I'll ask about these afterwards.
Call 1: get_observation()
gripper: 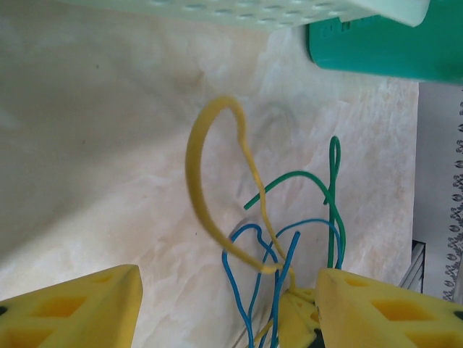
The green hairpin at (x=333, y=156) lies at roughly 250 mm from the camera.
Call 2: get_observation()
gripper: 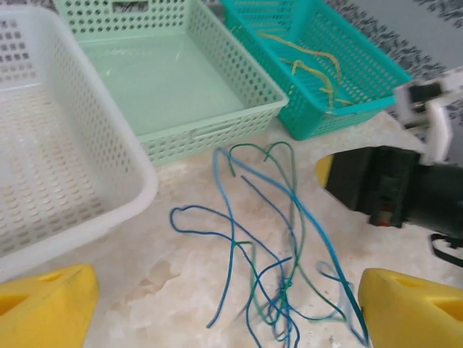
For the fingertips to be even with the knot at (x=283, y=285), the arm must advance 185 mm.
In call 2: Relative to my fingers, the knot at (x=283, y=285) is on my right.
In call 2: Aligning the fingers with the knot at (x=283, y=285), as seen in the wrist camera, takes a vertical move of 200 mm down.
